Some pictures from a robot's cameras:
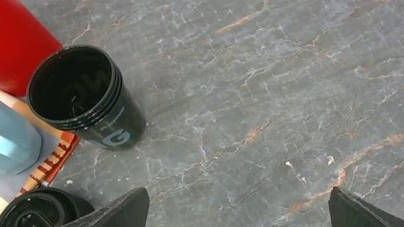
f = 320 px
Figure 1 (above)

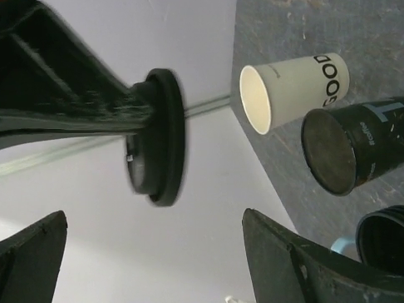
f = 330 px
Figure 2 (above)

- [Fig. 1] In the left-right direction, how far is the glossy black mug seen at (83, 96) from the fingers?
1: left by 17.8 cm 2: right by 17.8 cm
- 1: left by 17.8 cm
